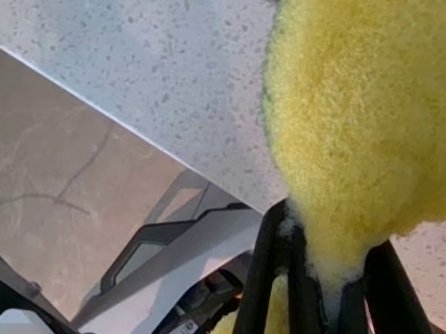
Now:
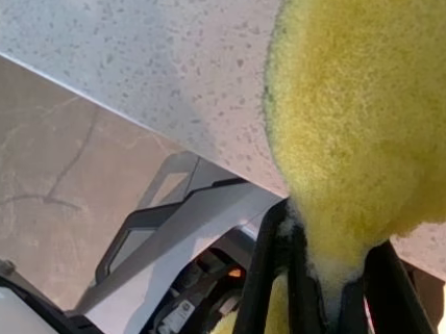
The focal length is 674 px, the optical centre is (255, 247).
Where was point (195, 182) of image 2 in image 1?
[208, 201]
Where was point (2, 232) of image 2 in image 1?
[8, 230]
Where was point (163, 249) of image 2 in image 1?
[172, 265]
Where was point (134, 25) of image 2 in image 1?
[196, 68]
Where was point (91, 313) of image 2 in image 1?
[94, 323]
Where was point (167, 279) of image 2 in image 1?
[173, 296]
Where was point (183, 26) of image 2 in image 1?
[246, 75]
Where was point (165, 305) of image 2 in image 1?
[169, 322]
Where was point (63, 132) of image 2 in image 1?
[78, 136]
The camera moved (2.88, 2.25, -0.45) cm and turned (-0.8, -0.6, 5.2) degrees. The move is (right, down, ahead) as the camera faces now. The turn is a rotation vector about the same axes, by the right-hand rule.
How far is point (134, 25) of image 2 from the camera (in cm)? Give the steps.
Match in image 1: (196, 68)
Lens distortion: small
Corrected for the turn = (196, 68) rotated by (0.8, 0.6, -5.2) degrees = (186, 64)
Shift in x = 186 − 134 = 52 px
Pixels from centre = 186 − 255 = -69 px
Depth = (focal length × move right − pixels from centre × move ahead) ÷ shift = (674 × 2.88 − (-69) × (-0.45)) ÷ 52 = (1941.12 − 31.05) ÷ 52 = 1910.07 ÷ 52 = 36.7 cm
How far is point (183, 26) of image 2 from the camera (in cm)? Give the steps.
Match in image 1: (246, 75)
Lens distortion: small
Corrected for the turn = (246, 75) rotated by (0.8, 0.6, -5.2) degrees = (237, 66)
Shift in x = 237 − 183 = 54 px
Pixels from centre = 237 − 255 = -18 px
Depth = (focal length × move right − pixels from centre × move ahead) ÷ shift = (674 × 2.88 − (-18) × (-0.45)) ÷ 54 = (1941.12 − 8.1) ÷ 54 = 1933.02 ÷ 54 = 35.8 cm
